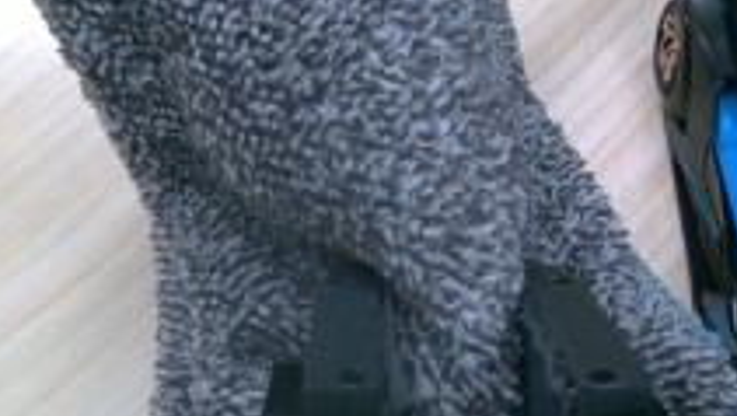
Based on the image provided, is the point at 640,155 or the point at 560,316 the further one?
the point at 640,155

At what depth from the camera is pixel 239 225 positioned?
10.2cm

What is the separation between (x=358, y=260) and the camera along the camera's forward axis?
92 mm

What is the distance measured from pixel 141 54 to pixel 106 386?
9.1 cm

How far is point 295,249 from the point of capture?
9.8cm

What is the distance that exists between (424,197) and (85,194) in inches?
4.80

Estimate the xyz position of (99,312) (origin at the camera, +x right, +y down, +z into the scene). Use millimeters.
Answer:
(-60, 24, 168)

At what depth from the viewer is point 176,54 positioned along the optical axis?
0.298 feet

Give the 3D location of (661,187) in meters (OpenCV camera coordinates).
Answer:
(0.069, -0.005, 0.178)

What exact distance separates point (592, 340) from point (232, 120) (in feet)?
0.157

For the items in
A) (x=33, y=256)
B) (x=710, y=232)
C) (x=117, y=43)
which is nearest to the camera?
(x=117, y=43)

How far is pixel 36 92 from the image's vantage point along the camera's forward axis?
19.9 cm

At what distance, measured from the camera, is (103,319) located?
16.7cm

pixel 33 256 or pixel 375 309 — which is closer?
pixel 375 309

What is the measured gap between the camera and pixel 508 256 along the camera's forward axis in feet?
0.290

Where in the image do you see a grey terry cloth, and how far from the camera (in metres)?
[330,103], 0.088 metres

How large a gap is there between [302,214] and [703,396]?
5.1 cm

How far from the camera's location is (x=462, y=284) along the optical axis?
86 mm
